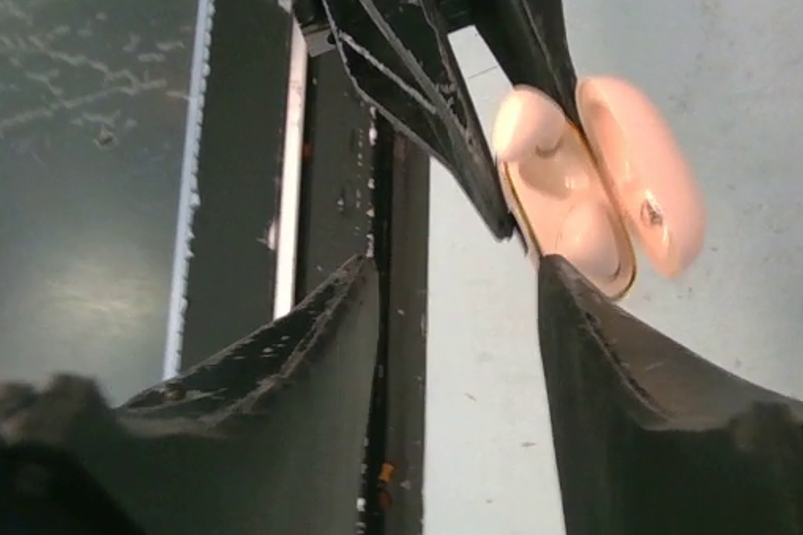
Input: What about the white charging case at pixel (641, 179), within 87 millimetres of the jaw tips?
Output: yes
Input: Would the gripper have to move left or right to meet the whitish earbud at pixel (584, 242)? Answer in a sentence.
Output: With the gripper as reference, the whitish earbud at pixel (584, 242) sits to the right.
Input: Along the line the hand is pointing, how far ahead of the fingertips does the whitish earbud at pixel (584, 242) lie? Answer in a sentence.
Output: Counting only the direction the gripper points, the whitish earbud at pixel (584, 242) is ahead of the jaw tips by 12 millimetres.
